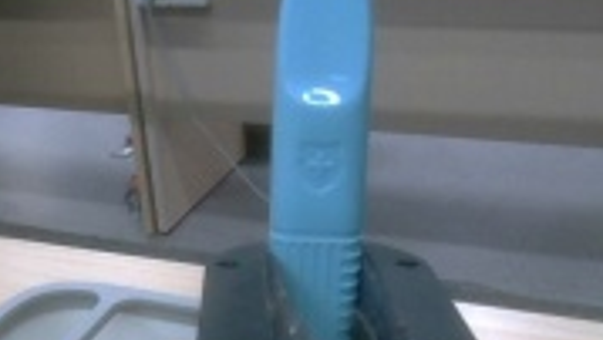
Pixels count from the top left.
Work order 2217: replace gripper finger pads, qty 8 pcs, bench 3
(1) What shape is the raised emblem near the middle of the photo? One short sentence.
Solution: It's shaped like a shield.
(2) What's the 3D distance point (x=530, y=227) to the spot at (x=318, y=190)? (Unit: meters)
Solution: about 1.89m
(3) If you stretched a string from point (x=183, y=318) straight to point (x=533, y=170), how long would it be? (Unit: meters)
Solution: about 2.07m
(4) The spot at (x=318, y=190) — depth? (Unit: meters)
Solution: about 0.09m
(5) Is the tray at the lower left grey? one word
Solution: Yes
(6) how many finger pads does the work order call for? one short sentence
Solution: It calls for 8 pcs.
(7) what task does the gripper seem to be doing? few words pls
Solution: holding a blue handled item
